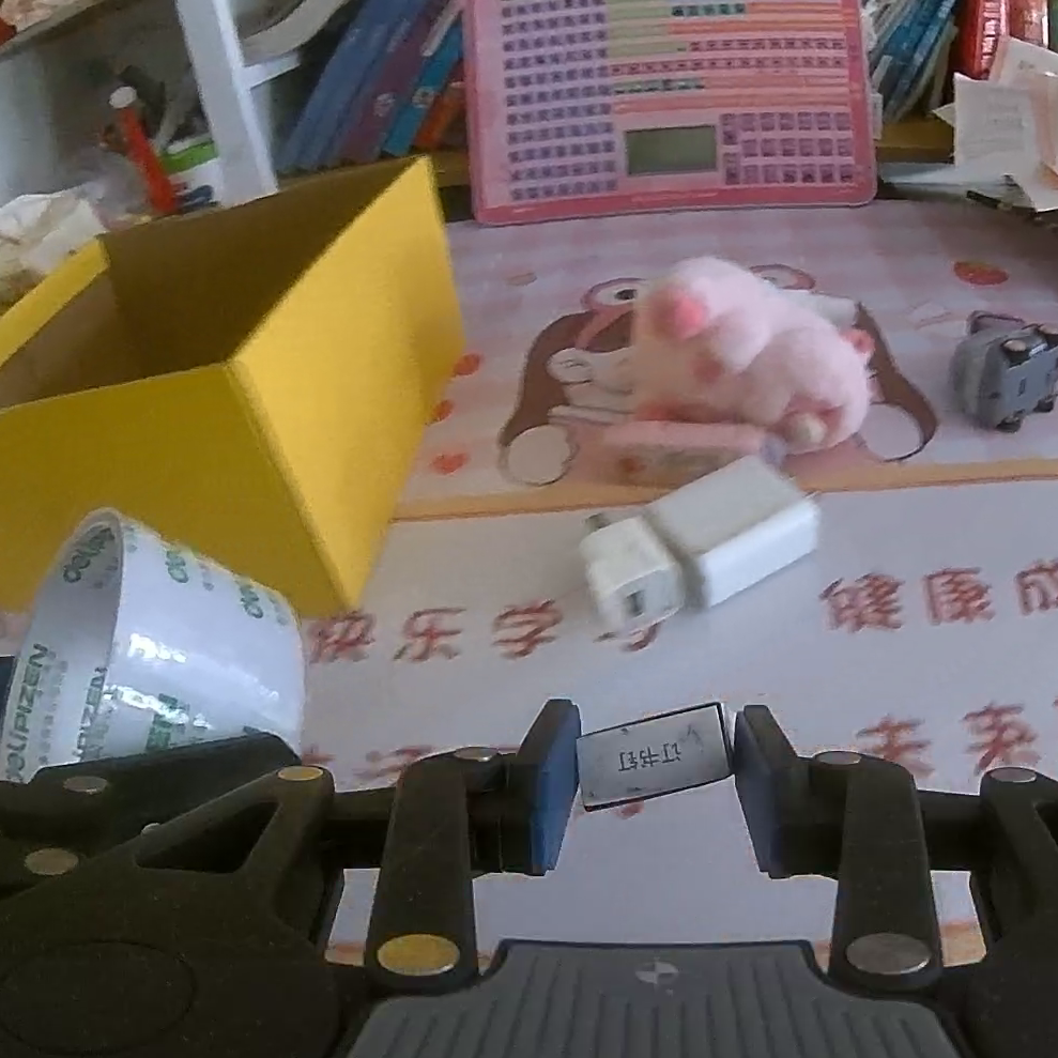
[request] With the pink plush pig in the right hand and the pink toy tablet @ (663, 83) in the left, each pinched across its width, which hand has the larger gap between its fingers, left arm or right arm?
[reply] Left arm
[request] When painting this scene from back to front, would the pink toy tablet be painted before the pink plush pig?
[reply] Yes
[request] If the pink plush pig were moved to exactly where the pink toy tablet is, would it look bigger in the photo?
[reply] No
[request] If the left arm grips the pink toy tablet across its width and the right arm grips the pink plush pig the same way, which arm's gripper is open narrower, right arm or left arm?
[reply] Right arm
[request] Reading the picture downward from its upper edge, which comes last, the pink toy tablet or the pink plush pig?
[reply] The pink plush pig
